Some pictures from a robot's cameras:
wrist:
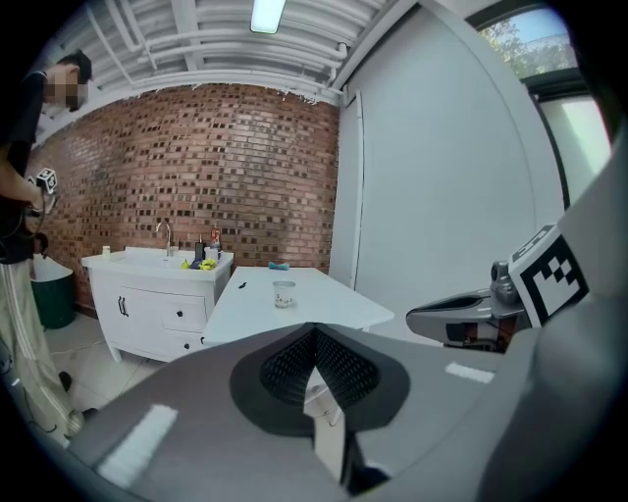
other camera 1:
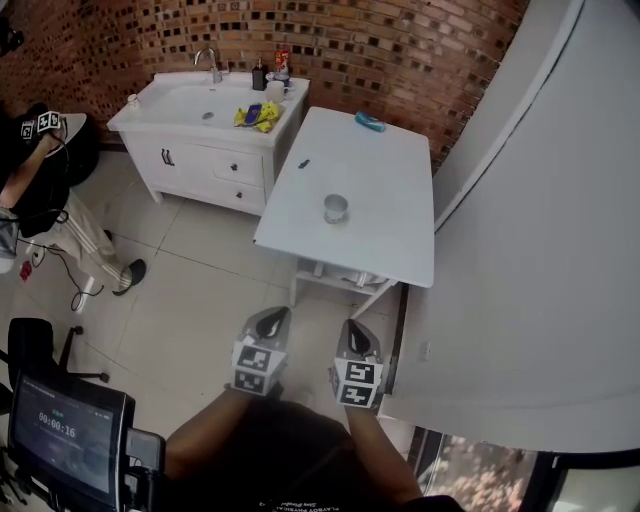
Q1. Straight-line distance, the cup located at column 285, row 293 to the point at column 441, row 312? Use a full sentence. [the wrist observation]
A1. The cup located at column 285, row 293 and the point at column 441, row 312 sit about 15.5 in from each other.

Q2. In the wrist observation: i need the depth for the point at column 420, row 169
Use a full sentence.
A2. The point at column 420, row 169 is at a depth of 22.0 in.

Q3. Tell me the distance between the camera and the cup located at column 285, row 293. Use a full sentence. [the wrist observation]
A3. The distance between the lens and the cup located at column 285, row 293 is 17.4 in.

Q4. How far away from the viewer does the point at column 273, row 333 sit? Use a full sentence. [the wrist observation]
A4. The distance between the lens and the point at column 273, row 333 is 3.6 in.

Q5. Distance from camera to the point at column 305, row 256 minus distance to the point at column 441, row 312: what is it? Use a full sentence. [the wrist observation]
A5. Behind the point at column 441, row 312, at a greater camera distance, sits the point at column 305, row 256, by 46.1 in.

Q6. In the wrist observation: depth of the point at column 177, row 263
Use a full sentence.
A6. The camera's distance to the point at column 177, row 263 comes out to 32.2 in.

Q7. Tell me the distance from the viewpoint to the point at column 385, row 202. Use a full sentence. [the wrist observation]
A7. The distance from the camera to the point at column 385, row 202 is 30.7 in.

